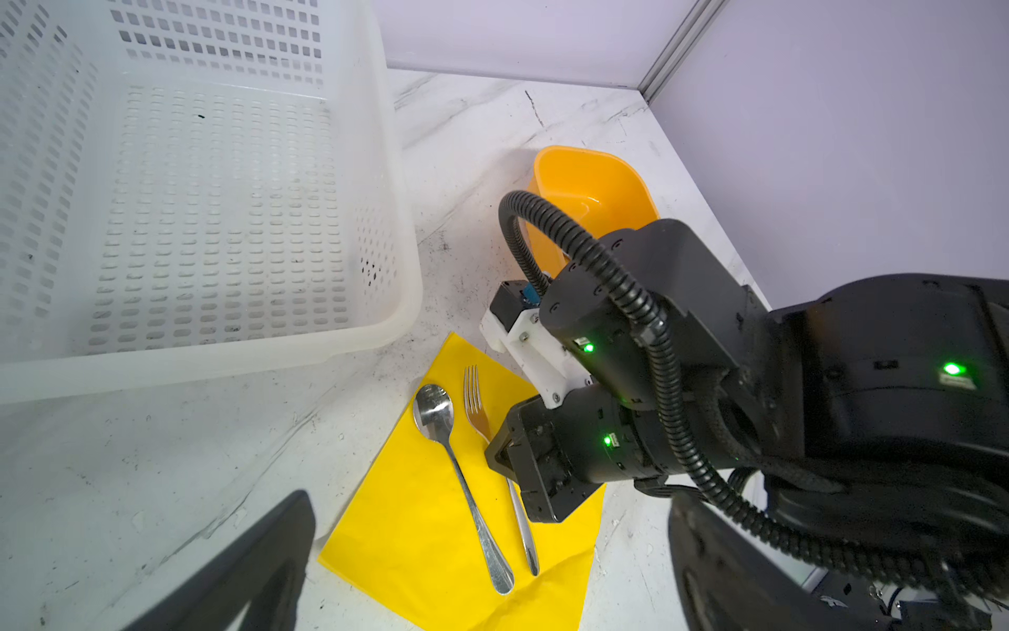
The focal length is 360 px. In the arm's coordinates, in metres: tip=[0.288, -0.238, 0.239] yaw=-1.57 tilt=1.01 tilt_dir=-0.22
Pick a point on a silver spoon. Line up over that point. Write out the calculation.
Silver spoon: at (432, 401)
Where the gripper would land: (399, 522)
Gap right in the image ≈ 0.016 m
Gap up in the image ≈ 0.083 m
Image right, in the arm's axes = (cos(yaw), sin(yaw)) = (cos(-1.57), sin(-1.57)) = (0.001, -1.000)
Image up, in the arm's axes = (-sin(yaw), cos(yaw)) = (1.000, 0.001)
Move = gap right × image right + gap up × image up = 0.016 × (0.001, -1.000) + 0.083 × (1.000, 0.001) = (0.083, -0.016) m
Goal = tip + move = (0.288, -0.238) + (0.083, -0.016) = (0.371, -0.254) m
Distance to move = √(0.083² + (-0.016)²) = 0.085 m
Lined up before moving (within 0.02 m)? 0.085 ≥ 0.02, so no
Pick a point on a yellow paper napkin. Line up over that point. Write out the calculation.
Yellow paper napkin: at (401, 548)
Where the gripper would land: (399, 522)
Gap right in the image ≈ 0.004 m
Gap up in the image ≈ -0.016 m
Image right, in the arm's axes = (cos(yaw), sin(yaw)) = (cos(-1.57), sin(-1.57)) = (0.001, -1.000)
Image up, in the arm's axes = (-sin(yaw), cos(yaw)) = (1.000, 0.001)
Move = gap right × image right + gap up × image up = 0.004 × (0.001, -1.000) + (-0.016) × (1.000, 0.001) = (-0.016, -0.004) m
Goal = tip + move = (0.288, -0.238) + (-0.016, -0.004) = (0.272, -0.242) m
Distance to move = √((-0.016)² + (-0.004)²) = 0.016 m
Lined up before moving (within 0.02 m)? 0.016 < 0.02, so yes
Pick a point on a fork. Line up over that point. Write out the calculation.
Fork: at (471, 375)
Where the gripper would land: (399, 522)
Gap right in the image ≈ 0.053 m
Gap up in the image ≈ 0.113 m
Image right, in the arm's axes = (cos(yaw), sin(yaw)) = (cos(-1.57), sin(-1.57)) = (0.001, -1.000)
Image up, in the arm's axes = (-sin(yaw), cos(yaw)) = (1.000, 0.001)
Move = gap right × image right + gap up × image up = 0.053 × (0.001, -1.000) + 0.113 × (1.000, 0.001) = (0.113, -0.053) m
Goal = tip + move = (0.288, -0.238) + (0.113, -0.053) = (0.401, -0.291) m
Distance to move = √(0.113² + (-0.053)²) = 0.125 m
Lined up before moving (within 0.02 m)? 0.125 ≥ 0.02, so no
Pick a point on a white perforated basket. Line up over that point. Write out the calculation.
White perforated basket: at (208, 229)
Where the gripper would land: (399, 522)
Gap right in the image ≈ -0.187 m
Gap up in the image ≈ 0.207 m
Image right, in the arm's axes = (cos(yaw), sin(yaw)) = (cos(-1.57), sin(-1.57)) = (0.001, -1.000)
Image up, in the arm's axes = (-sin(yaw), cos(yaw)) = (1.000, 0.001)
Move = gap right × image right + gap up × image up = -0.187 × (0.001, -1.000) + 0.207 × (1.000, 0.001) = (0.207, 0.187) m
Goal = tip + move = (0.288, -0.238) + (0.207, 0.187) = (0.495, -0.051) m
Distance to move = √(0.207² + 0.187²) = 0.279 m
Lined up before moving (within 0.02 m)? 0.279 ≥ 0.02, so no
